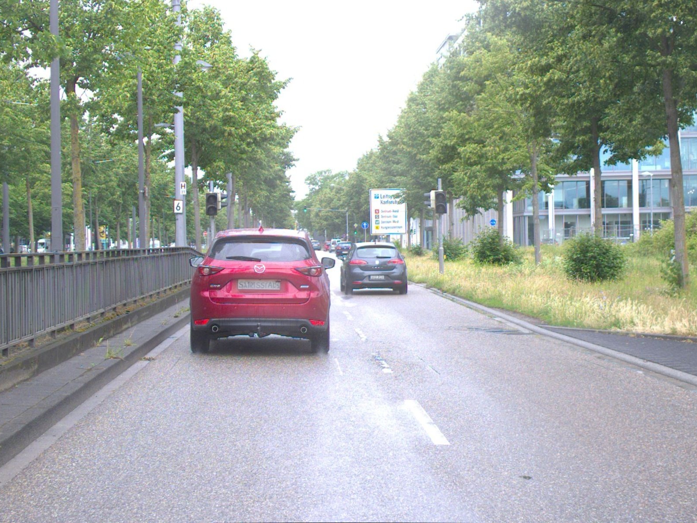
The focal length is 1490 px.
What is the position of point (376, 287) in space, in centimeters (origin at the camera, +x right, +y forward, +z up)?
(77, 4074, -71)

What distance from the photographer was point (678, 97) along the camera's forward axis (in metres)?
33.0

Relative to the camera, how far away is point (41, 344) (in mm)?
15009

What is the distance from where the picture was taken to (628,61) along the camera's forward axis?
117 feet

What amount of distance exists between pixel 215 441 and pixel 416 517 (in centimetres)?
334

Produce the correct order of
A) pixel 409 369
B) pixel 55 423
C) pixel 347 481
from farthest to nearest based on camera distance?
pixel 409 369
pixel 55 423
pixel 347 481

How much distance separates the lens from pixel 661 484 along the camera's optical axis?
939cm

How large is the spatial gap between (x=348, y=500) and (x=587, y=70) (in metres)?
28.5

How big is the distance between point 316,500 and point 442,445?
7.77 ft

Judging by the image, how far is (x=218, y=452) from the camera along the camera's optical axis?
1074 cm

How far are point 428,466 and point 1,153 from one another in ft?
209

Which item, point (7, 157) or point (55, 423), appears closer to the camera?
point (55, 423)

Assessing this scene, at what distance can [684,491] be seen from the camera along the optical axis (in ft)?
30.2

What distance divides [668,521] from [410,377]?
8.67 m

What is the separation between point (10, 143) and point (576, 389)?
59.4 m

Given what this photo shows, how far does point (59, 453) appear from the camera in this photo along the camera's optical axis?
1067cm

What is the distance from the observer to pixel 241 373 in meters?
17.0

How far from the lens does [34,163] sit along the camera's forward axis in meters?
73.4

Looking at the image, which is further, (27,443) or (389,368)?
(389,368)

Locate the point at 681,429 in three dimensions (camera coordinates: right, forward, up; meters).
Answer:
(2.69, 12.10, -1.35)

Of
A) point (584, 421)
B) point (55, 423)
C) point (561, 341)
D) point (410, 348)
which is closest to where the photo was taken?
point (55, 423)

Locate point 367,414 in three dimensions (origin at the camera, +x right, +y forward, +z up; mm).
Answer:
(167, 13137, -1335)

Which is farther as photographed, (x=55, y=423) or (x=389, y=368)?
(x=389, y=368)
